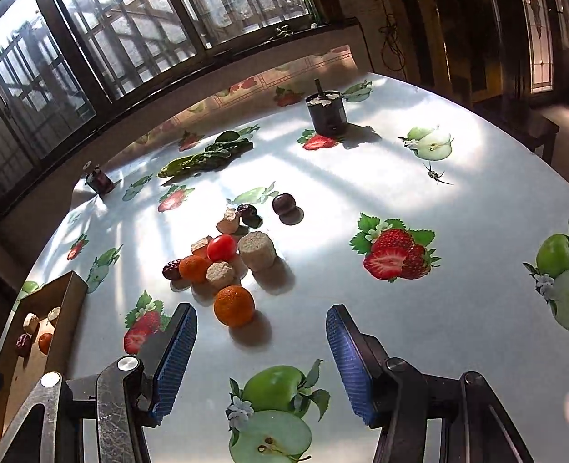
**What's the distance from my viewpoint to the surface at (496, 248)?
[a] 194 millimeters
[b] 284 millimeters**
[a] 194 millimeters

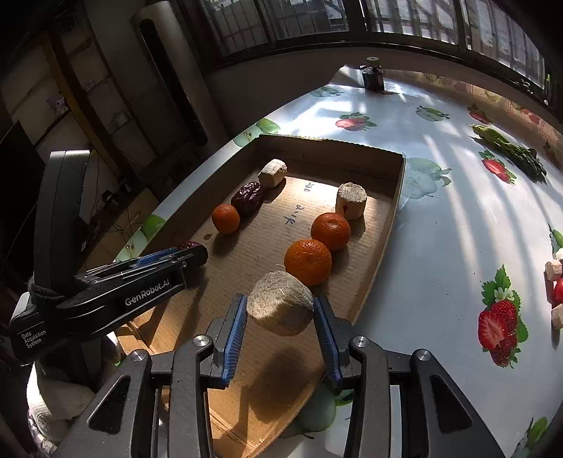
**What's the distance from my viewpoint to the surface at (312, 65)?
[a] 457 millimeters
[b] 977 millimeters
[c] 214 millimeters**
[b] 977 millimeters

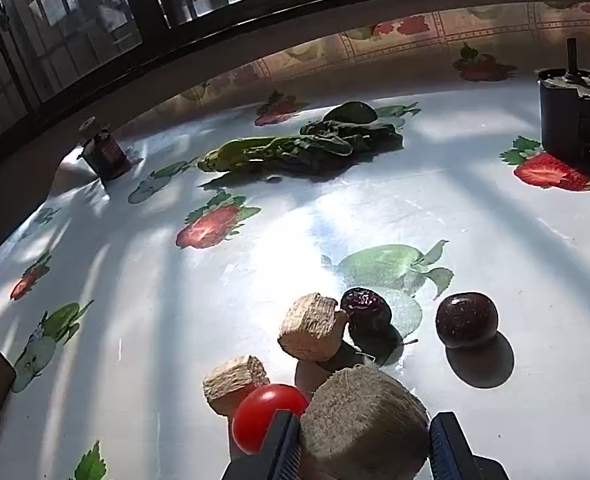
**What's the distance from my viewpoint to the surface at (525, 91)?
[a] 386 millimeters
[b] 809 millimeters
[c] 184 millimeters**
[a] 386 millimeters

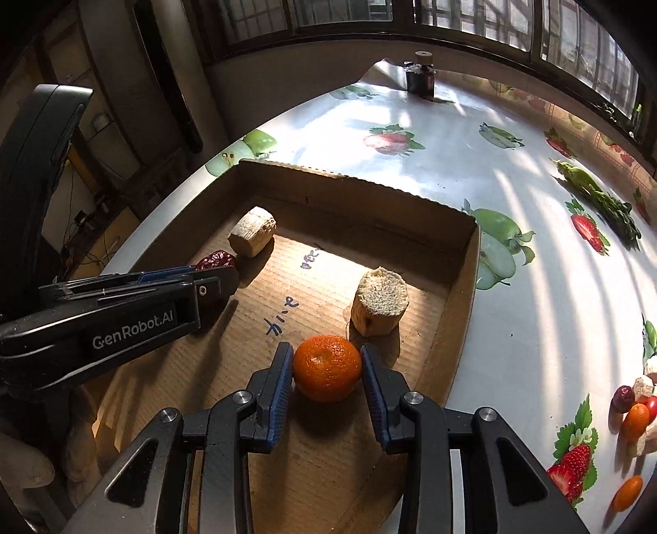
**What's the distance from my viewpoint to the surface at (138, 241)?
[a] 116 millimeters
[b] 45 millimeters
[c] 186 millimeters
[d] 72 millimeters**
[c] 186 millimeters

